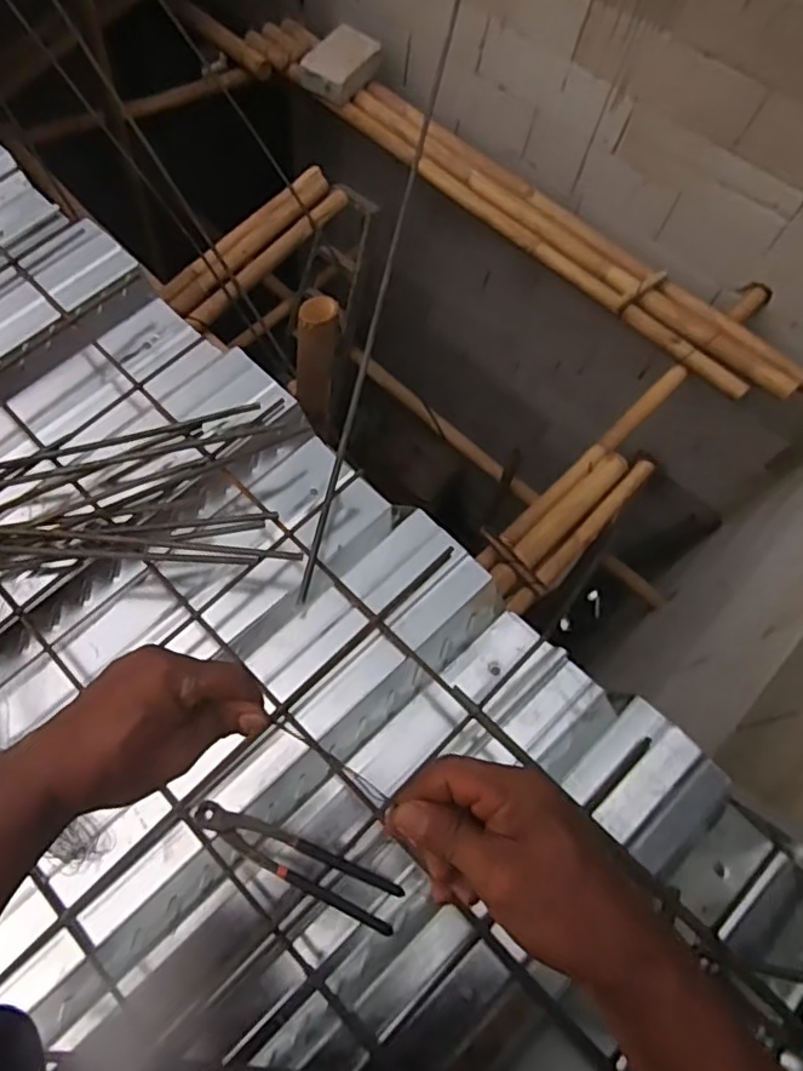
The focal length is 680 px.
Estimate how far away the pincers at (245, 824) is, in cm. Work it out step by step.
Opposite edges: (187, 819), (394, 930)
Real size ≈ 24.7 cm
Apparent size = √((394 − 187)² + (930 − 819)²) = 235 px
Distance = focal length × real size / apparent size = 680 × 24.7 / 235 = 71.5 cm
